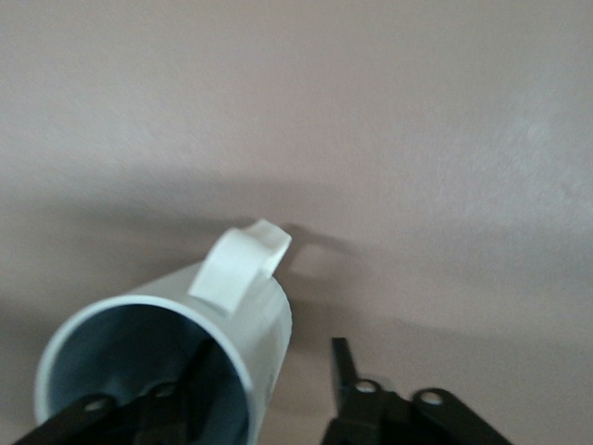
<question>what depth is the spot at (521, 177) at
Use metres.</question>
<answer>0.192 m</answer>
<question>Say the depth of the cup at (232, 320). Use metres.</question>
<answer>0.133 m</answer>
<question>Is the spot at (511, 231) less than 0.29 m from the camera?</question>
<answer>yes</answer>
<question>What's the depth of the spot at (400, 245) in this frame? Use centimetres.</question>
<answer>20.5 cm</answer>
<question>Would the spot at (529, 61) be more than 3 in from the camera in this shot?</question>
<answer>yes</answer>
